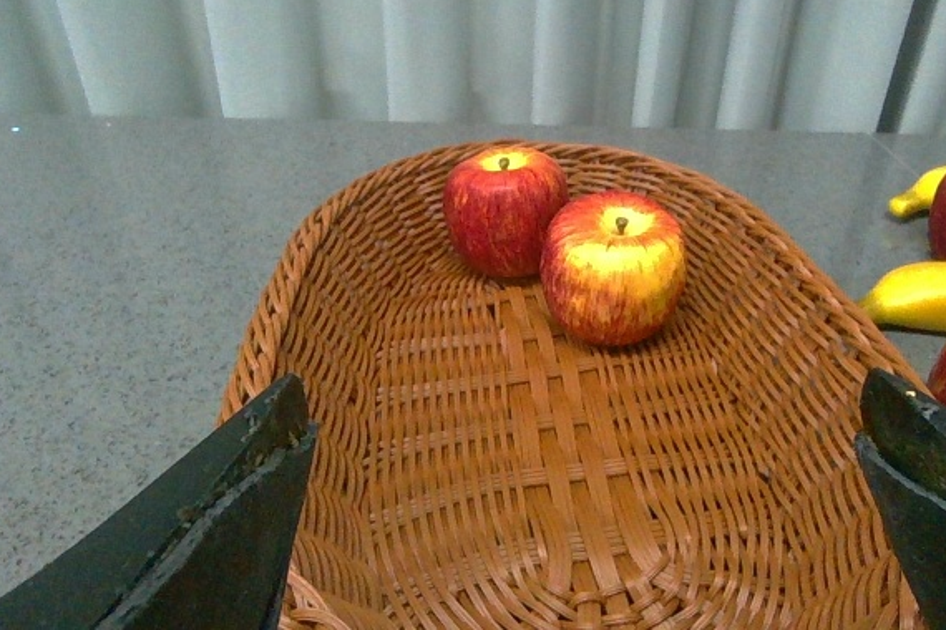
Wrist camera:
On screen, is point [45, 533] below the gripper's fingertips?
Yes
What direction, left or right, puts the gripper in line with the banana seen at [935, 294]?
Right
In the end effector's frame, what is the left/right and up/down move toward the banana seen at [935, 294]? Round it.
Right: 22 centimetres, down: 13 centimetres
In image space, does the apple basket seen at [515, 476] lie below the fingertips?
Yes
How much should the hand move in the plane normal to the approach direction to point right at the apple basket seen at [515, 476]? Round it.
Left: 1 centimetre and down: 14 centimetres
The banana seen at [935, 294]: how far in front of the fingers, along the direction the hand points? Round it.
22 centimetres
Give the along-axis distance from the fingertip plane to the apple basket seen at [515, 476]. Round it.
10 centimetres
